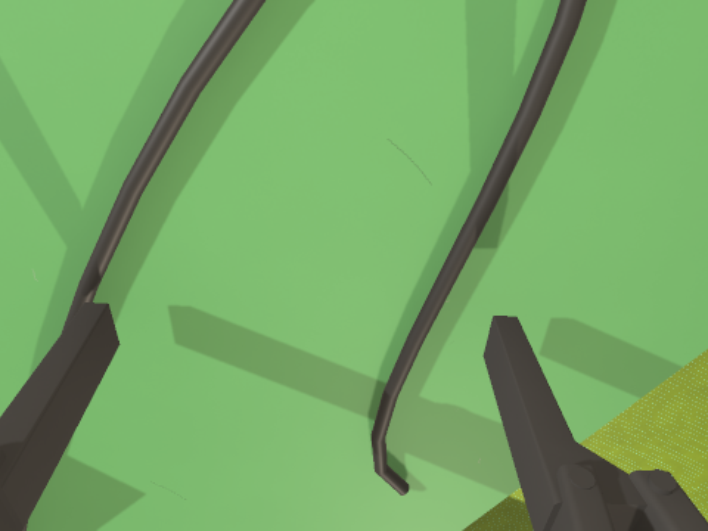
true distance the spot at <639, 375> to the spot at <314, 247>:
114 millimetres
viewer distance to the spot at <490, 469>:
203 millimetres
farther one between the spot at <639, 375> and the spot at <314, 247>:
the spot at <639, 375>
camera range to the spot at <71, 460>:
197 millimetres
Euclidean distance the spot at <342, 381> to the spot at <536, 269>:
70 millimetres
